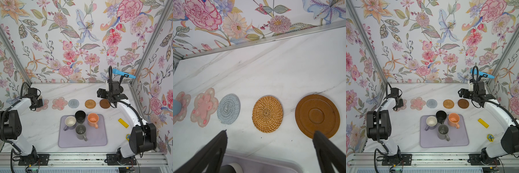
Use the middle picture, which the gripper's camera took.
depth of the spot at pixel (297, 39): 14 inches.
depth of the spot at pixel (228, 140): 14 inches.
depth of the spot at pixel (281, 17): 14 inches.
depth of the spot at pixel (191, 133): 17 inches.
